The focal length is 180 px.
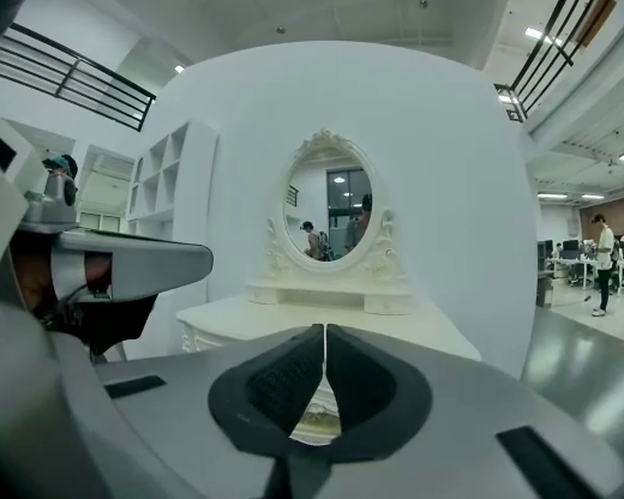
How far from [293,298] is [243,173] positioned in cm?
78.1

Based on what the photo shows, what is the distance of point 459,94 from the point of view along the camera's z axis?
1.908 feet

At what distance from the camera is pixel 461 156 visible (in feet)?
2.00

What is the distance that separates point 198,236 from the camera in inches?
42.28

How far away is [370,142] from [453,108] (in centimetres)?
50.0

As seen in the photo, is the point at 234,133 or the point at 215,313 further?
the point at 234,133

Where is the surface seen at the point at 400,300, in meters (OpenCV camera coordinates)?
(0.310, 0.186, 0.594)

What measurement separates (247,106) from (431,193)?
1.29m

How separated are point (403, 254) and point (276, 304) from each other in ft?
1.94

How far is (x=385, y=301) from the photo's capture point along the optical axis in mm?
610

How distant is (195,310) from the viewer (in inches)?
26.35

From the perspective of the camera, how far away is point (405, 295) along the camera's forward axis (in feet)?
1.94

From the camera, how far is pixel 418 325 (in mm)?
499

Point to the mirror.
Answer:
(330, 210)

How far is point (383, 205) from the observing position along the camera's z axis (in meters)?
0.73

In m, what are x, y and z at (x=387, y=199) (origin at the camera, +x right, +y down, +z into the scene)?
(0.325, -0.215, 0.727)

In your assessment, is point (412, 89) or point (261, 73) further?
point (261, 73)

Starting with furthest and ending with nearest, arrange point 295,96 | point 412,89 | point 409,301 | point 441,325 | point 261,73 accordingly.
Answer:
point 261,73
point 295,96
point 412,89
point 409,301
point 441,325
